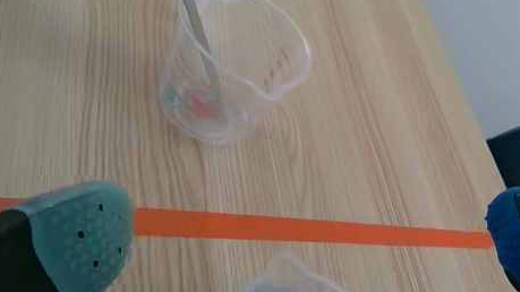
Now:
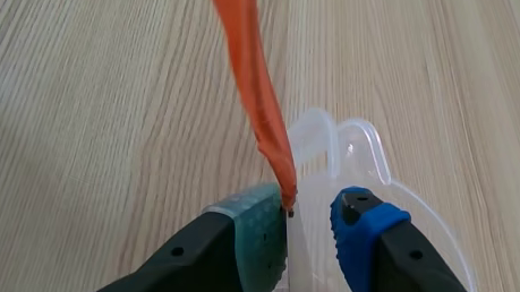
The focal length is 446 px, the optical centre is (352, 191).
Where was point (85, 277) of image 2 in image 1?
[65, 66]
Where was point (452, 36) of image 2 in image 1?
out of view
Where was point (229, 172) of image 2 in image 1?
[152, 20]
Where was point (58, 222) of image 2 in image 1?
[40, 35]
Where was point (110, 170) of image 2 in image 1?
[68, 10]
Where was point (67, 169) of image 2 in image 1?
[38, 5]
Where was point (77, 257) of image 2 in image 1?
[58, 55]
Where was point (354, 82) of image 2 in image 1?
out of view
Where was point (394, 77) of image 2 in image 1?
out of view
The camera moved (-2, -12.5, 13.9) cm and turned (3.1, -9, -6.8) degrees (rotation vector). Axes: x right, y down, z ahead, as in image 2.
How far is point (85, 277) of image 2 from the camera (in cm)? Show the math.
In image 1: (65, 66)
Lens distortion: small
Without the rotation = (65, 66) rotated by (-3.1, 9, 6.8) degrees = (172, 74)
Shift in y = 74 − 277 = -203 px
Pixels from centre = 74 − 191 = -117 px
Depth = (focal length × move down − pixels from centre × move ahead) ÷ shift = (446 × (-12.5) − (-117) × 13.9) ÷ (-203) = (-5575 − (-1626.3)) ÷ (-203) = -3948.7 ÷ (-203) = 19.5 cm
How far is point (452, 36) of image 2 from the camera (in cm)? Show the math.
In image 1: out of view, so can't triangulate
Depth by eye ≈ 47.1 cm
